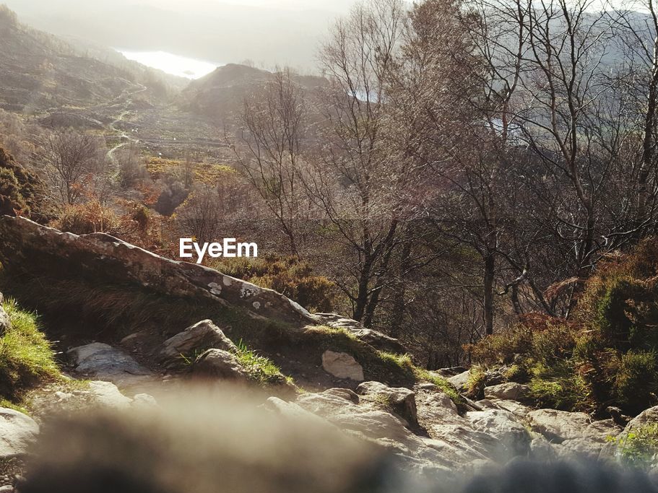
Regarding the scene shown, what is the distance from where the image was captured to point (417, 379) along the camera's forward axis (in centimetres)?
612

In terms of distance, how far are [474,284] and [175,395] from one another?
13.2 metres

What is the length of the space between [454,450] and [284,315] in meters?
2.77

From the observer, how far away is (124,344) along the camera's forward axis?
490cm

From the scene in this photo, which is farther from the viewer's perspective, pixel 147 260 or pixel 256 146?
pixel 256 146

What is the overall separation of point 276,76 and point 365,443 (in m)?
15.8

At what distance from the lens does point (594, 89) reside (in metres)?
15.5

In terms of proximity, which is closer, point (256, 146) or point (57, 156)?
point (256, 146)

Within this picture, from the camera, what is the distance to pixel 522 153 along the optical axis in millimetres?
12830

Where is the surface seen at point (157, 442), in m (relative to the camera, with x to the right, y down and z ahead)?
(-1.13, 1.29, 3.03)

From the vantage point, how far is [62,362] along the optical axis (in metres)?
4.19

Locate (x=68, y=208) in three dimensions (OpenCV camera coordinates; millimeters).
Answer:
(-5227, -770, 9166)

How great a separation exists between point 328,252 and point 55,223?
8.15m

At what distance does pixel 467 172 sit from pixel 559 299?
3.98 meters

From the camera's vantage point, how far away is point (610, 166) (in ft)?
37.7

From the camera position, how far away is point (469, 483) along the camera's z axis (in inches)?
139

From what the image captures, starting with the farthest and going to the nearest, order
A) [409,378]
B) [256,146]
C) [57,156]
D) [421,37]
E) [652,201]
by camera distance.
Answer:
[57,156], [256,146], [421,37], [652,201], [409,378]

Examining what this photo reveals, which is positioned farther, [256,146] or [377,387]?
[256,146]

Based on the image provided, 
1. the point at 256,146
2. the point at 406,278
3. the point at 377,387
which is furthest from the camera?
the point at 256,146

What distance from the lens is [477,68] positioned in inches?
428

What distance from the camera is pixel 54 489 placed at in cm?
253

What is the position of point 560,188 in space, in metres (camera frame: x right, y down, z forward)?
(6.38, -1.60, 13.48)

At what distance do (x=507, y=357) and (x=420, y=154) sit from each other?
5624mm
